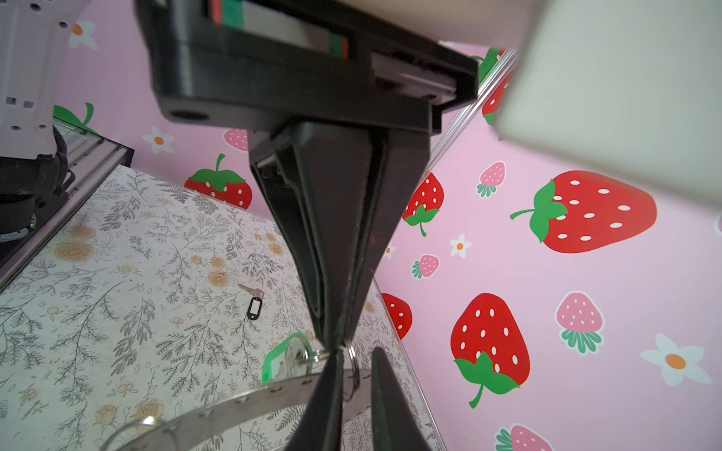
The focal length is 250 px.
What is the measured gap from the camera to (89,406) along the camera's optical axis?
0.916 feet

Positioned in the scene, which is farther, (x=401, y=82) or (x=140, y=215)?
(x=140, y=215)

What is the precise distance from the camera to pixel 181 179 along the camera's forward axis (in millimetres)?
675

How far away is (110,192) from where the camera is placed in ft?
1.60

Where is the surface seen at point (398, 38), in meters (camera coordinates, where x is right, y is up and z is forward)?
(0.012, 0.048, 0.071)

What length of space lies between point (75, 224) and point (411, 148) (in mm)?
575

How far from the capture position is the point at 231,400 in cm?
8.4

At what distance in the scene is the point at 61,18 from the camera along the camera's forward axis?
1.518 feet

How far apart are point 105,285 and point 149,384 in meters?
0.16

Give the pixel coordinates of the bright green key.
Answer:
[284, 361]

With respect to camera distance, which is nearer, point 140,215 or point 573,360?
point 573,360

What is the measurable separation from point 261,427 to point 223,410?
0.36 metres

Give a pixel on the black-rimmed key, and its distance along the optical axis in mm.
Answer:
(254, 308), 493 mm

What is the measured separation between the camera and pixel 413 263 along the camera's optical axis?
0.80 m

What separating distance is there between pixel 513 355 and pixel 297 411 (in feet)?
1.43

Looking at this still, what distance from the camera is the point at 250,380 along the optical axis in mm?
397

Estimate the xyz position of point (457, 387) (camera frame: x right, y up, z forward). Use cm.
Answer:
(23.0, -36.0, 57.8)

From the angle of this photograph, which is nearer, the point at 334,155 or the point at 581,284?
the point at 334,155

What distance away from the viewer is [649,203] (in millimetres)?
439
